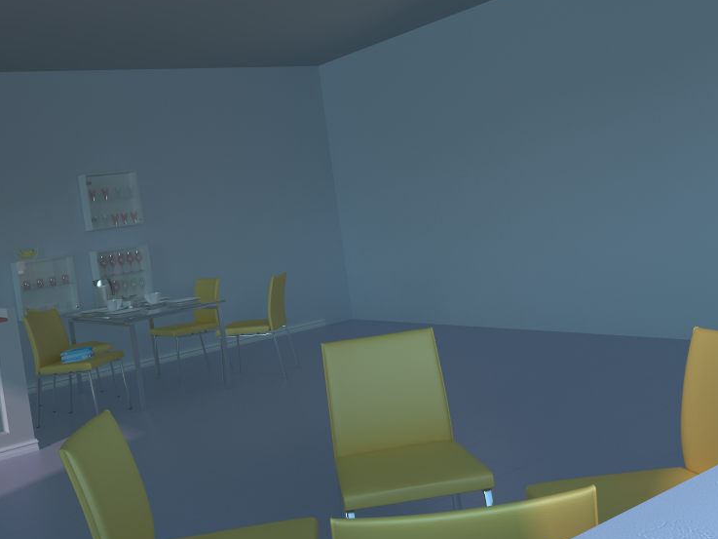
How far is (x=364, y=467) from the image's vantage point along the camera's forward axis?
2.41 metres

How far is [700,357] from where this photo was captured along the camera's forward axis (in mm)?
2065

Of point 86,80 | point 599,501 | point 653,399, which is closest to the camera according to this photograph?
point 599,501

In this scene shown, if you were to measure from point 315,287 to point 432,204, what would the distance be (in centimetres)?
160

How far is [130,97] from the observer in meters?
7.16

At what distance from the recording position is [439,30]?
6992 mm

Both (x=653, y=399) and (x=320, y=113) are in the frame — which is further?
(x=320, y=113)

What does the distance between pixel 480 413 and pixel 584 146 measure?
2390mm

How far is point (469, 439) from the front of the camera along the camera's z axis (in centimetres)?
391

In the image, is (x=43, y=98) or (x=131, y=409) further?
(x=43, y=98)

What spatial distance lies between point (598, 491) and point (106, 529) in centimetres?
109

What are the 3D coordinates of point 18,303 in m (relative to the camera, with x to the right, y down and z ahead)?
(-2.61, 0.26, 6.50)

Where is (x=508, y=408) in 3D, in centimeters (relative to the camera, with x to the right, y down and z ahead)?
(73, 69, 435)

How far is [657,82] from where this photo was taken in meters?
5.46

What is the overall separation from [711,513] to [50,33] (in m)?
5.50

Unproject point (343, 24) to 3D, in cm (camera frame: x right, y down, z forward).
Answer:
(-12, -190, 664)

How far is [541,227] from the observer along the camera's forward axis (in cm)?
633

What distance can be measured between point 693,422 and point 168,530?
1.96 m

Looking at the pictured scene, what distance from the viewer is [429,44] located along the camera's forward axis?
710cm

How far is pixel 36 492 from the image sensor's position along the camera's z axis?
3899mm

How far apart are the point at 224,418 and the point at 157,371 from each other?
1.77m

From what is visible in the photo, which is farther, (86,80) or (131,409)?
(86,80)

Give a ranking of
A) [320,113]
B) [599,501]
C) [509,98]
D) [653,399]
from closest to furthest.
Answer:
[599,501]
[653,399]
[509,98]
[320,113]
